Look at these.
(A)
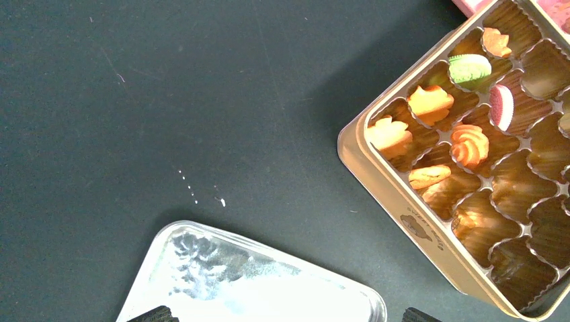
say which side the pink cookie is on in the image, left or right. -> right
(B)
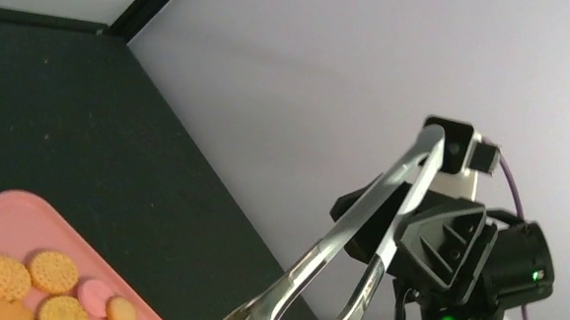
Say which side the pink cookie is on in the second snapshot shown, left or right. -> left
